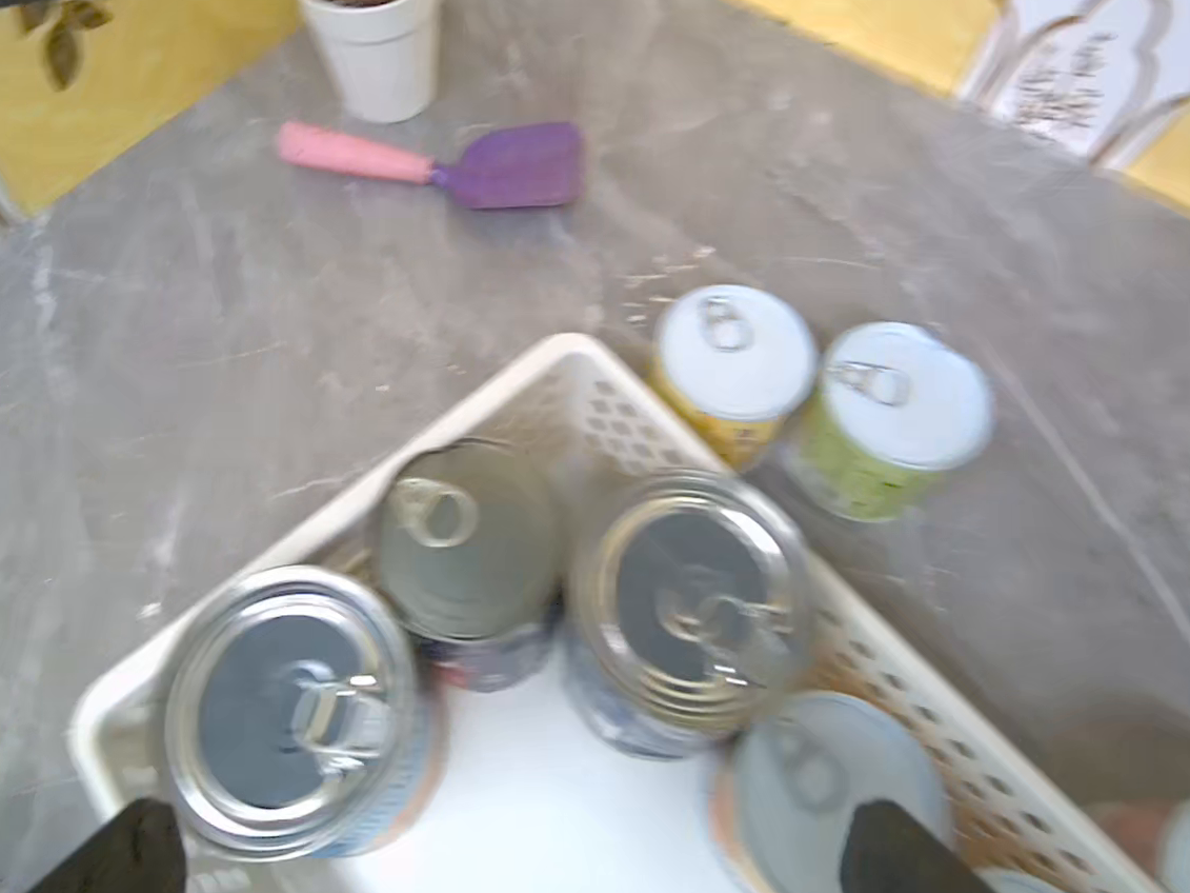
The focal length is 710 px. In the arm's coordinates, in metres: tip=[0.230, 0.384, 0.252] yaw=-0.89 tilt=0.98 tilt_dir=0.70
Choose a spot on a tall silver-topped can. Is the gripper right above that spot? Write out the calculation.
Tall silver-topped can: pixel (302, 715)
Spot straight below the gripper: (520, 861)
Gap right in the image ≈ -0.071 m
Gap up in the image ≈ 0.038 m
Image right, in the arm's axes = (cos(yaw), sin(yaw)) = (cos(-0.89), sin(-0.89)) = (0.629, -0.777)
Image up, in the arm's axes = (-sin(yaw), cos(yaw)) = (0.777, 0.629)
Move = gap right × image right + gap up × image up = -0.071 × (0.629, -0.777) + 0.038 × (0.777, 0.629) = (-0.015, 0.079) m
New position = tip + move = (0.230, 0.384) + (-0.015, 0.079) = (0.215, 0.463) m
Length of the move = √((-0.015)² + 0.079²) = 0.080 m
Lined up (within 0.02 m)? 0.080 ≥ 0.02, so no
